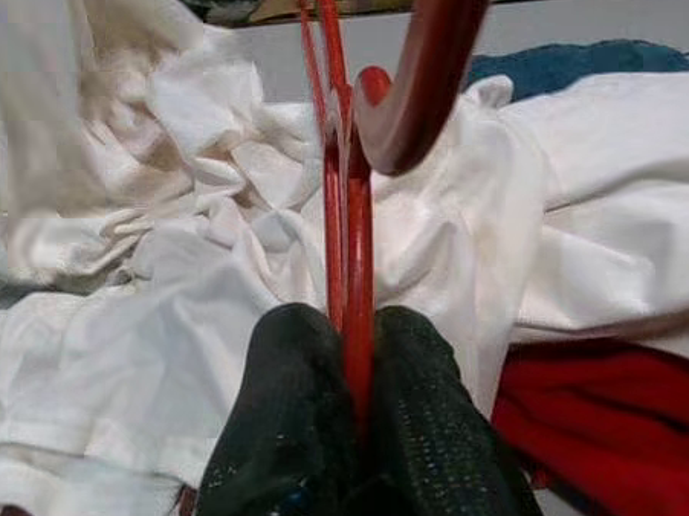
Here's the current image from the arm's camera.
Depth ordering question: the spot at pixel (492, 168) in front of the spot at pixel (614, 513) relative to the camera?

no

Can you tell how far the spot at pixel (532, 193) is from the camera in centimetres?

Roughly 21.5 centimetres from the viewpoint.

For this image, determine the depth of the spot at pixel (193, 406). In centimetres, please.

It's roughly 20.2 centimetres from the lens.

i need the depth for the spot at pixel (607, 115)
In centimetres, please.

24.5 centimetres, roughly.

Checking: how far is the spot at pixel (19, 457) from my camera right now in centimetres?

Its depth is about 20.6 centimetres.

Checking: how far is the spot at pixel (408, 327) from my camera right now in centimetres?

Estimated at 8.4 centimetres.

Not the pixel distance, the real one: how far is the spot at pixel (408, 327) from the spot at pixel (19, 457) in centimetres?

Best guess: 18.5 centimetres.

